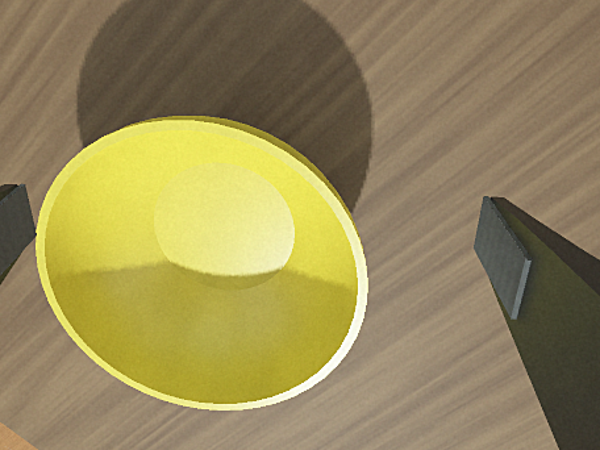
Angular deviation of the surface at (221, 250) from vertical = 90 deg
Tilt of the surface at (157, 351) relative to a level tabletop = 66 deg
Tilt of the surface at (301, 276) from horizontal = 41 deg
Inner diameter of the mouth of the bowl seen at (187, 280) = 4.4 in
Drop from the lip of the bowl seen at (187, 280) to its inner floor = 1.5 in
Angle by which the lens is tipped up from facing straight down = 28 deg
